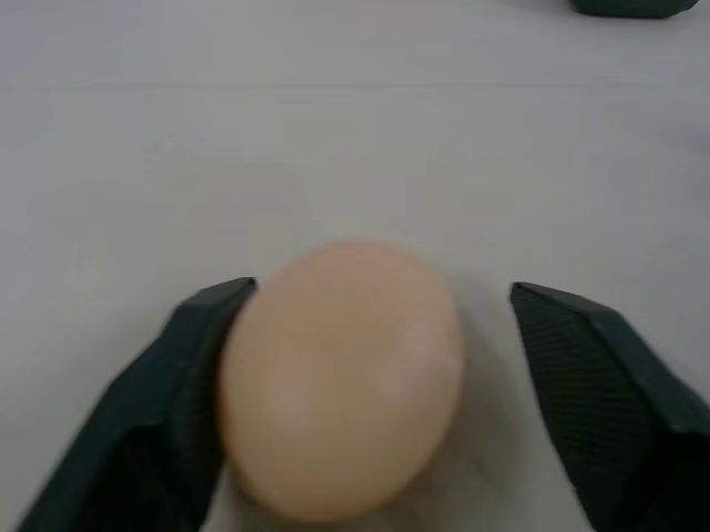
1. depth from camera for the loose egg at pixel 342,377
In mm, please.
68
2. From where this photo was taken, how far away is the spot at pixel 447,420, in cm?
8.0
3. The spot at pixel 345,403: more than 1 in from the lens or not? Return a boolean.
true
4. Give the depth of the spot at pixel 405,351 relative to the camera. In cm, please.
7.2
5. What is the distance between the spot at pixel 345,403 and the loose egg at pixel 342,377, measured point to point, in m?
0.004
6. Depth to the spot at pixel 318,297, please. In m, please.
0.079
